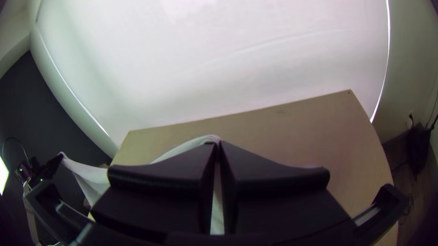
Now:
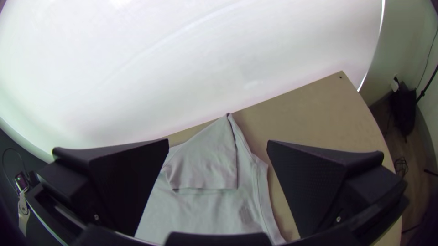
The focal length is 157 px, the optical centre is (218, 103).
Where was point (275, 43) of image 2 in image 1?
[308, 65]
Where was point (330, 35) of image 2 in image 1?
[342, 65]
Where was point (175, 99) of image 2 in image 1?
[245, 89]
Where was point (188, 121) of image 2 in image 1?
[247, 108]
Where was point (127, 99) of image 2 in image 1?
[213, 81]
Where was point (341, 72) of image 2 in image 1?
[350, 90]
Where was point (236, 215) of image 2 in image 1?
hidden
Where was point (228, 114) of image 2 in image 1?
[275, 106]
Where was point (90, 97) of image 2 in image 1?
[185, 73]
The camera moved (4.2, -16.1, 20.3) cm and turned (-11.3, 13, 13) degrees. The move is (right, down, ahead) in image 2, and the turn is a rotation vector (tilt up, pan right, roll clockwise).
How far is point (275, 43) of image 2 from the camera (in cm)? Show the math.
Match in image 1: (308, 65)
Lens distortion: too large to triangulate
Estimated depth ≈ 28.0 cm
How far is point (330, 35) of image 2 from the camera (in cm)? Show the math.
Match in image 1: (342, 65)
Lens distortion: too large to triangulate
Estimated depth ≈ 27.1 cm
